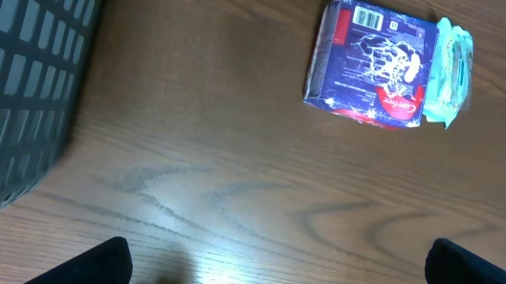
Fingertips: closer than 20cm to the barcode label at pixel (367, 17)? no
How should I move, left or right, to get my gripper in line with the green packet at pixel (449, 87)? right
